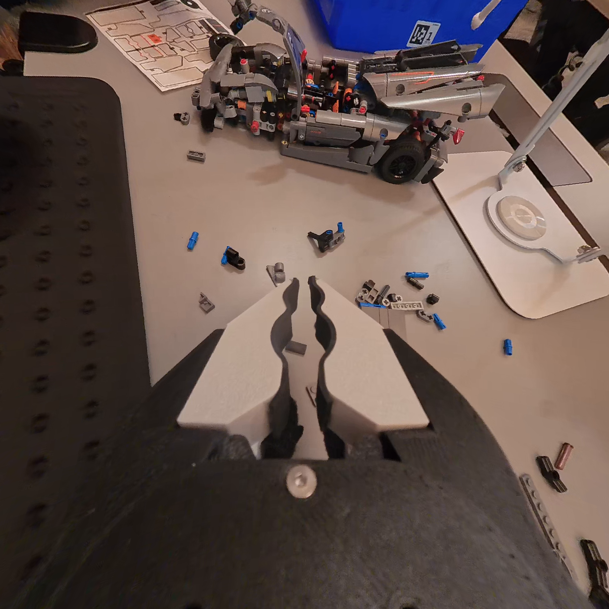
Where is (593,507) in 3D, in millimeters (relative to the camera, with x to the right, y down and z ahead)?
(226, 159, 200)

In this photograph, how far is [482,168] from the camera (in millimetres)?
337

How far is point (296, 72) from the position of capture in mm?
221

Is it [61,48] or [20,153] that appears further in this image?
[61,48]

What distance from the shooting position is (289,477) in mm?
50

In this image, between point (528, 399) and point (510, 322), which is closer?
point (528, 399)

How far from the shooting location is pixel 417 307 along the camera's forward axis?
235 mm

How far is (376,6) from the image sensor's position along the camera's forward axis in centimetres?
34.2

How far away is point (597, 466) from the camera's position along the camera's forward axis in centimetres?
21.3

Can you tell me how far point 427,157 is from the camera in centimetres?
27.1

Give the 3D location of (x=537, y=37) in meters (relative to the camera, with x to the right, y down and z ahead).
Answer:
(1.545, -1.770, 1.692)

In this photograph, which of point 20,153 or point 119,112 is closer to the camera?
point 20,153

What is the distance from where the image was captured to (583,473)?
20.9 cm

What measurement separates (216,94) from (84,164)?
136 mm

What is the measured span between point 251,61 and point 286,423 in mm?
347

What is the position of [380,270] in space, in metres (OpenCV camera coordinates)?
(0.073, -0.033, 0.248)

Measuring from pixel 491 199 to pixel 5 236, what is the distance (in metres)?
0.455

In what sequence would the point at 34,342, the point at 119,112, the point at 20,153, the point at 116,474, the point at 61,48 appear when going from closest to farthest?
1. the point at 116,474
2. the point at 34,342
3. the point at 20,153
4. the point at 119,112
5. the point at 61,48

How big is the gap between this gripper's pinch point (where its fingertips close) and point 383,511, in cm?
12.0

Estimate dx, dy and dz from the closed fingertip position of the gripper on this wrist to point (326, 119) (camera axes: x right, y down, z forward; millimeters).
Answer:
(21, -161, 90)

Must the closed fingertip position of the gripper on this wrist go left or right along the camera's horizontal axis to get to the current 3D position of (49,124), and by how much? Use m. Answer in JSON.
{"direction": "left", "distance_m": 0.214}

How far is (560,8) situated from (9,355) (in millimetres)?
2567

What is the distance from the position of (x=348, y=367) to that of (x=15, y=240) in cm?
23.6

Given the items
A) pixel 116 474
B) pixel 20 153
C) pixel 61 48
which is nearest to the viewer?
pixel 116 474

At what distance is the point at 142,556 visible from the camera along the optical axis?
1.59 inches

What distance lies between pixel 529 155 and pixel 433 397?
19.46 inches

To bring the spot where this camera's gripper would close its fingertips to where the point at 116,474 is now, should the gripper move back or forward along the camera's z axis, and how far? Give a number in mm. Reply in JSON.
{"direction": "back", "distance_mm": 99}
